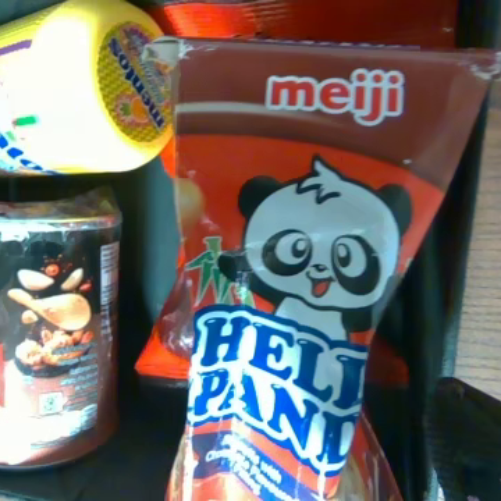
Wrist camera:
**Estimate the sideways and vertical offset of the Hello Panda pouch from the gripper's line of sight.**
Right: 0.021 m, then up: 0.057 m

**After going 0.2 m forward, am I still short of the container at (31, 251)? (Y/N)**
N

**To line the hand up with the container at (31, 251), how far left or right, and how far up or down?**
Left: 0.063 m, then up: 0.003 m

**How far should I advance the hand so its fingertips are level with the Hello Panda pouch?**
0.010 m

